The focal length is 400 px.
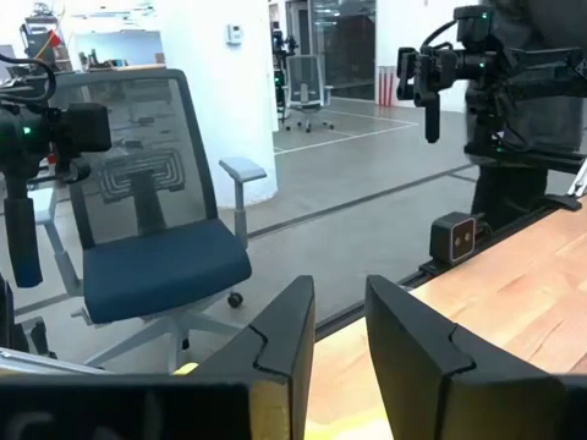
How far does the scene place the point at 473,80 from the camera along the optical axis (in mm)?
790

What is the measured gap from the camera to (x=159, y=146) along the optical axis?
1.32 meters

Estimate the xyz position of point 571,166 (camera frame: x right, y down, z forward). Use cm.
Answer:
(51.0, -9.8, 70.2)

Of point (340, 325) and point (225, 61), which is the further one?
point (225, 61)

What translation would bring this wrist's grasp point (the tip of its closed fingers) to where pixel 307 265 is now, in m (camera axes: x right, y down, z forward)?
(0.066, 0.237, 2.098)

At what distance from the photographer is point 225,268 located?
1187 mm

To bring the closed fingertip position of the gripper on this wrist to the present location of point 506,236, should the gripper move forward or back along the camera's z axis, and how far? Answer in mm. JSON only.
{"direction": "forward", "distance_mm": 392}

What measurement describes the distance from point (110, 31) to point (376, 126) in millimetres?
3349

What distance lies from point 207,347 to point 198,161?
71.9cm

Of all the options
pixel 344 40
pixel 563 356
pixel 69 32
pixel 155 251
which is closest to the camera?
pixel 563 356

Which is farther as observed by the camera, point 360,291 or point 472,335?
point 360,291

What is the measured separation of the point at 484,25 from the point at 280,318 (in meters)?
0.85

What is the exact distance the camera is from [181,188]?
54.51 inches

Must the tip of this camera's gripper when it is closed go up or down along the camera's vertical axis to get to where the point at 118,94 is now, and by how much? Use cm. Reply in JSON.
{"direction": "up", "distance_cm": 40.1}

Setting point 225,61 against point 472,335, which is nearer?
point 472,335

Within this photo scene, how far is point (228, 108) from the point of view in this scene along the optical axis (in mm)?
2735

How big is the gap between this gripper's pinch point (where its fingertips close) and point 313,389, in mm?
223

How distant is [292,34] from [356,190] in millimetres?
3128

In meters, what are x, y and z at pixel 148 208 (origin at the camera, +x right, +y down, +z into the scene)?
(-0.488, -0.039, 1.355)

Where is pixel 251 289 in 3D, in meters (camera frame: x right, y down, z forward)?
(-0.214, 0.355, 2.037)

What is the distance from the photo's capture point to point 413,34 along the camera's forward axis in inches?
209.29

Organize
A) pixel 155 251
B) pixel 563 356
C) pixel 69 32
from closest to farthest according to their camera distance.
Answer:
pixel 563 356
pixel 155 251
pixel 69 32

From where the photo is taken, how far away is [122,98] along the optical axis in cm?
123.0

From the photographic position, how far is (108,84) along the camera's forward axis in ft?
3.94

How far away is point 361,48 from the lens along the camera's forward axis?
5.72 meters

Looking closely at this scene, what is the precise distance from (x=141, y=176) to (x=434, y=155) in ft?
11.20

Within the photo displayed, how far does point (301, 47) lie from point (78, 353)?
195.97 inches
